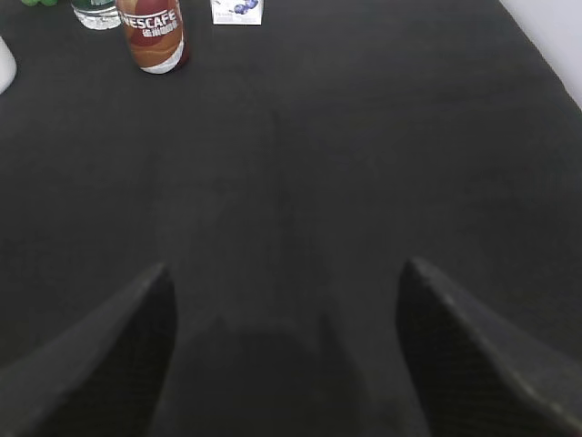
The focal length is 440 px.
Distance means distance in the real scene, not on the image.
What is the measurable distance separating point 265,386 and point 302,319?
0.151 feet

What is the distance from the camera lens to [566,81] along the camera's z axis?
425 millimetres

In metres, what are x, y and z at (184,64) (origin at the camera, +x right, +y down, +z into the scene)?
(-0.107, -0.136, 0.441)

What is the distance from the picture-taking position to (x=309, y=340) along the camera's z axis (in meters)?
0.278

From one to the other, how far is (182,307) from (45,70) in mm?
296

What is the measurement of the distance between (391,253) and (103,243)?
0.204m

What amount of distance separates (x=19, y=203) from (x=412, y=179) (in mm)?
301

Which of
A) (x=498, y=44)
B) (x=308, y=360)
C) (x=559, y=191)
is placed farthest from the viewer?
(x=498, y=44)

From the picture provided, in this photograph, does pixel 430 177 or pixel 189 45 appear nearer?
pixel 430 177

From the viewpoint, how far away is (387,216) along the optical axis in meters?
0.329

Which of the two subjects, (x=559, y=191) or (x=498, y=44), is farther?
(x=498, y=44)

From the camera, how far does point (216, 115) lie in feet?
1.292

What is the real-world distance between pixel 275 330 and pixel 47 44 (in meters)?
0.388

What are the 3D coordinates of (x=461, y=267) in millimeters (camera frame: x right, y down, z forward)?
(115, 44, 305)

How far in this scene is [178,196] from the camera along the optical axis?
1.123 feet

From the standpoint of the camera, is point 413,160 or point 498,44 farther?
point 498,44

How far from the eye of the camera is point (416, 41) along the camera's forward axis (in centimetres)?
45.5

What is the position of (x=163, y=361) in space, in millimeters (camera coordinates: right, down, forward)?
(-29, 36, 101)

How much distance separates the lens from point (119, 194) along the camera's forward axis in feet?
1.129

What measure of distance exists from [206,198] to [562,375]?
0.965ft

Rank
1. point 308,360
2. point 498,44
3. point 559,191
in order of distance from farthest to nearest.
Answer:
point 498,44 > point 559,191 > point 308,360

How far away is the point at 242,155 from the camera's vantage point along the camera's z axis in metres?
0.366

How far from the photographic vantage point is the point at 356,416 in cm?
25.3
